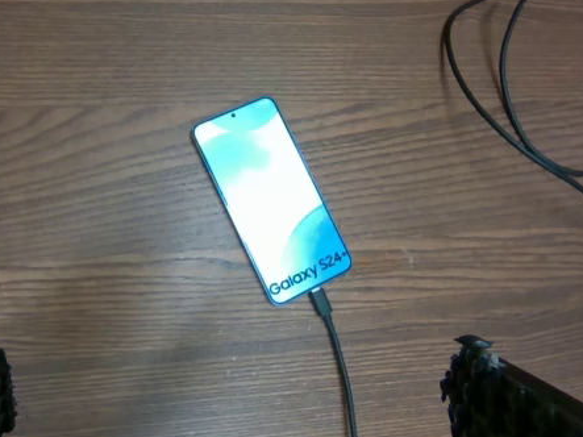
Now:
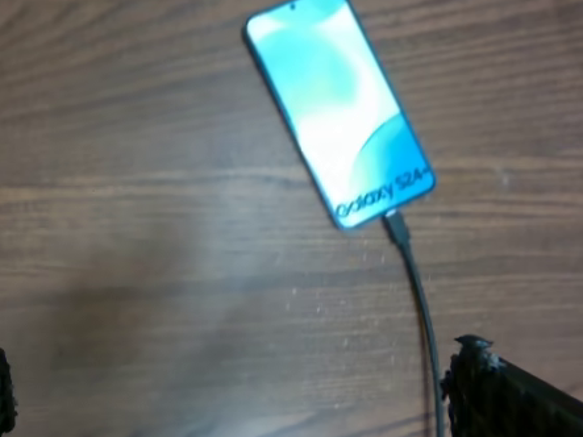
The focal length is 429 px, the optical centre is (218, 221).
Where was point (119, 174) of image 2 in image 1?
[82, 258]
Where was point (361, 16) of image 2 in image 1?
[289, 122]
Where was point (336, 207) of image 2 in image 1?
[269, 285]
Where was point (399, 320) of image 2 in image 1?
[324, 381]
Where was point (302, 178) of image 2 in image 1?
[240, 260]
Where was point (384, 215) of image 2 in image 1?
[311, 291]
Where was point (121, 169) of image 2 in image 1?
[85, 253]
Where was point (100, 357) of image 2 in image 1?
[63, 421]
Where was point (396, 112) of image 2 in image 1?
[319, 203]
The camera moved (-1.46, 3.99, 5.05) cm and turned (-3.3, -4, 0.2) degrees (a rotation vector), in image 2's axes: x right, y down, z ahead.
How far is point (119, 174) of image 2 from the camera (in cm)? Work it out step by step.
Same point in image 1: (82, 258)
Lens distortion: small
With the camera's turn undone = (82, 258) rotated by (3.3, 4, -0.2) degrees = (115, 233)
Disparity in y = 233 − 174 = 59 px
Pixels from centre = 233 − 221 = 12 px
Depth = (focal length × move down − pixels from centre × move ahead) / disparity = (429 × 3.99 − 12 × 5.05) / 59 = (1711.71 − 60.6) / 59 = 1651.11 / 59 = 28.0 cm
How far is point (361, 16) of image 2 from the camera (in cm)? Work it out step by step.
Same point in image 1: (289, 122)
Lens distortion: small
With the camera's turn undone = (289, 122) rotated by (3.3, 4, -0.2) degrees = (321, 94)
Disparity in y = 94 − 16 = 78 px
Pixels from centre = 94 − 221 = -127 px
Depth = (focal length × move down − pixels from centre × move ahead) / disparity = (429 × 3.99 − (-127) × 5.05) / 78 = (1711.71 − (-641.35)) / 78 = 2353.06 / 78 = 30.2 cm
